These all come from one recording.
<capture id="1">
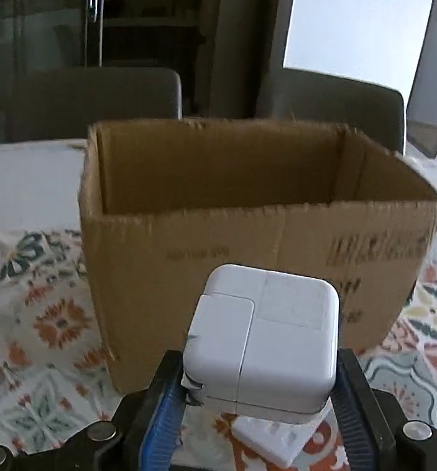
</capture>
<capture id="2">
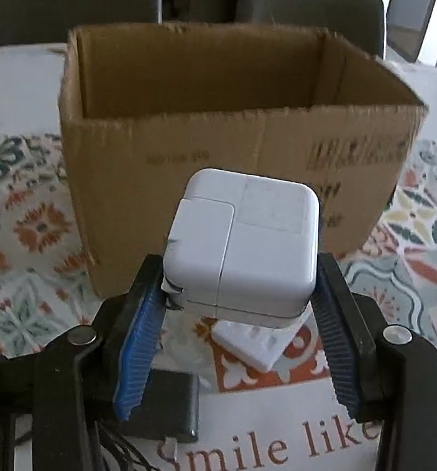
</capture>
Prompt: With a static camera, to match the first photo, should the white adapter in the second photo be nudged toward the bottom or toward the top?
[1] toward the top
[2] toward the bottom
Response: 2

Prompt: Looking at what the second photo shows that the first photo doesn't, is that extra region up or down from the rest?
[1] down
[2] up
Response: 1

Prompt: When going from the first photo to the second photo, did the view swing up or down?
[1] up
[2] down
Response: 2

